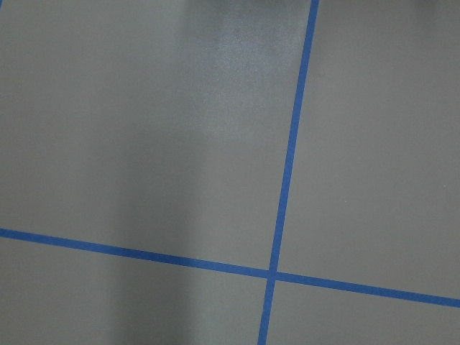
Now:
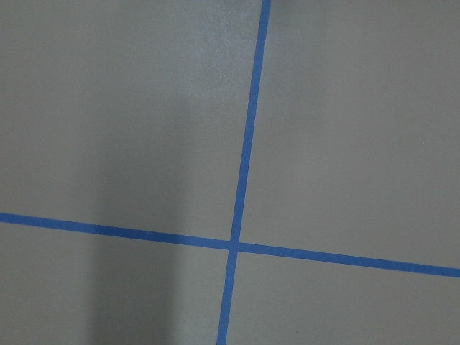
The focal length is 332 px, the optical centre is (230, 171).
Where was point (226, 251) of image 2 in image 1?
[265, 279]
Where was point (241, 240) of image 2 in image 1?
[279, 270]
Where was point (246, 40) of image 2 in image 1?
[287, 89]
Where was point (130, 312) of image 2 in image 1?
[178, 332]
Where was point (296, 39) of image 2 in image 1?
[331, 89]
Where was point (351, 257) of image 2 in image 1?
[377, 288]
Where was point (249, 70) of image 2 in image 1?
[288, 116]
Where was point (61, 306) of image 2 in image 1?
[116, 325]
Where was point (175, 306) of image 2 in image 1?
[218, 328]
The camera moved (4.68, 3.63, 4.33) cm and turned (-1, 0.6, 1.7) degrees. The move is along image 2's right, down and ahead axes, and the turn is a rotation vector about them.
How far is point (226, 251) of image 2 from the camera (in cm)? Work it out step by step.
Same point in image 1: (265, 279)
Lens distortion: small
Without the rotation = (265, 279) rotated by (1, -0.6, -1.7) degrees = (264, 271)
Parallax in x = 264 − 226 = 38 px
Pixels from centre = 264 − 230 = 34 px
Depth = (focal length × move right − pixels from centre × move ahead) / parallax = (332 × 4.68 − 34 × 4.33) / 38 = (1553.76 − 147.22) / 38 = 1406.54 / 38 = 37.0 cm
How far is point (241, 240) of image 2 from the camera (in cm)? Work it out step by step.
Same point in image 1: (279, 270)
Lens distortion: small
Without the rotation = (279, 270) rotated by (1, -0.6, -1.7) degrees = (278, 262)
Parallax in x = 278 − 241 = 37 px
Pixels from centre = 278 − 230 = 48 px
Depth = (focal length × move right − pixels from centre × move ahead) / parallax = (332 × 4.68 − 48 × 4.33) / 37 = (1553.76 − 207.84) / 37 = 1345.92 / 37 = 36.4 cm
